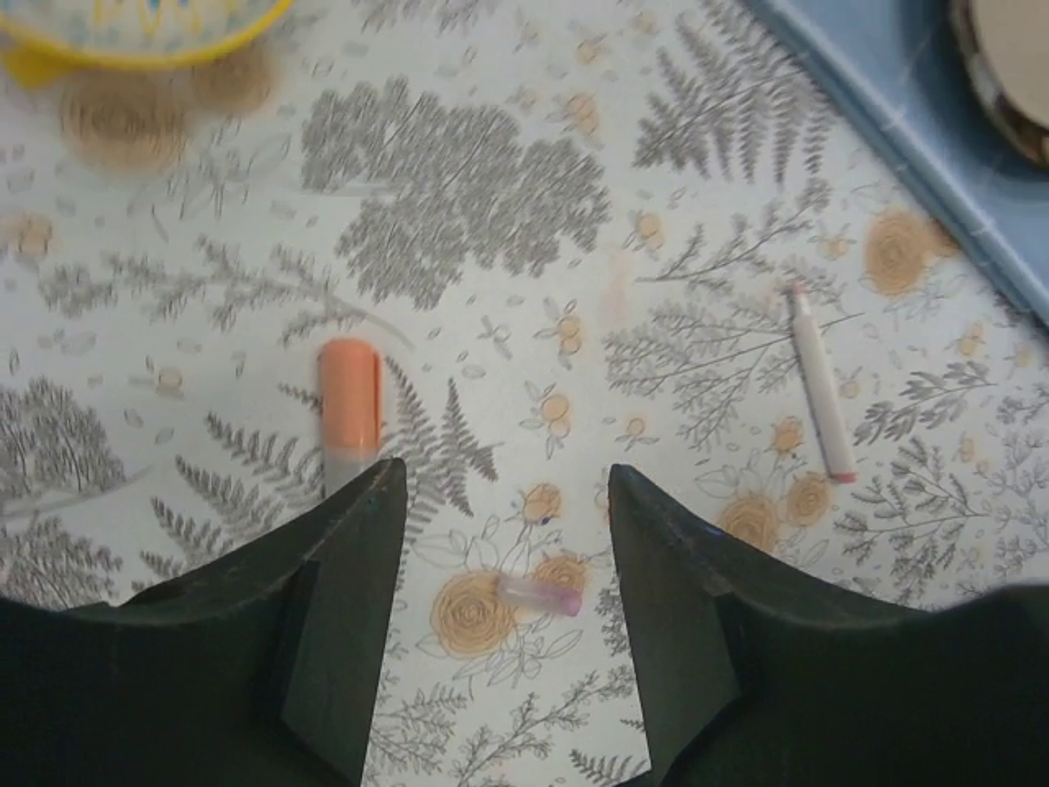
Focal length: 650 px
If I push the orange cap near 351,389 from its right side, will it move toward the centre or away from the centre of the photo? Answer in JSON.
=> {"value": "away from the centre"}
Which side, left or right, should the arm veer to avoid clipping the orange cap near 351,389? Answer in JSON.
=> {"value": "right"}
